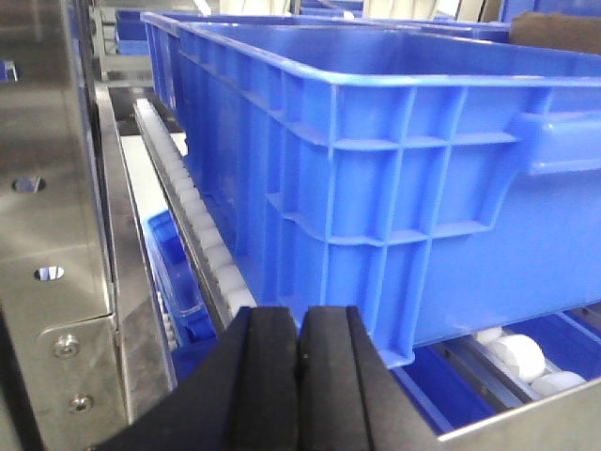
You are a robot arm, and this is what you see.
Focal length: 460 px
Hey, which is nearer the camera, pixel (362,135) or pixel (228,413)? The closer one is pixel (228,413).
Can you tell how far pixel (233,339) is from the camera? The camera is 3.6 inches from pixel (233,339).
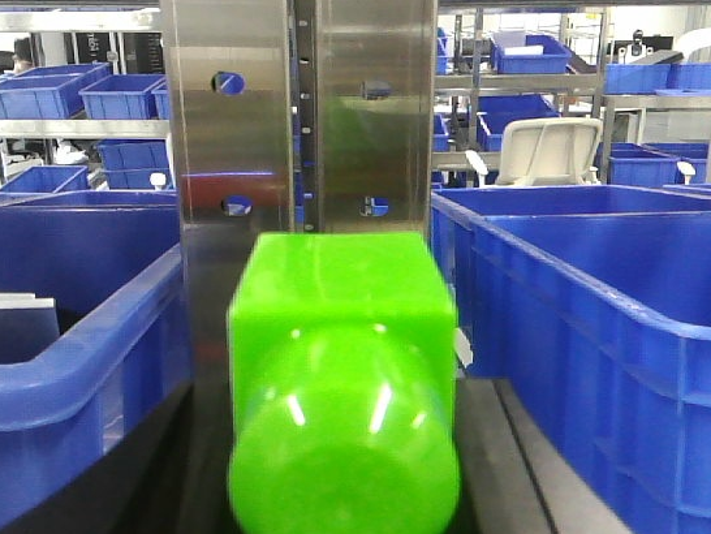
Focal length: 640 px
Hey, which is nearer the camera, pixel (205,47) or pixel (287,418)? The closer one is pixel (287,418).
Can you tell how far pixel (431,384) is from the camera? The camera is 3.5 inches from pixel (431,384).
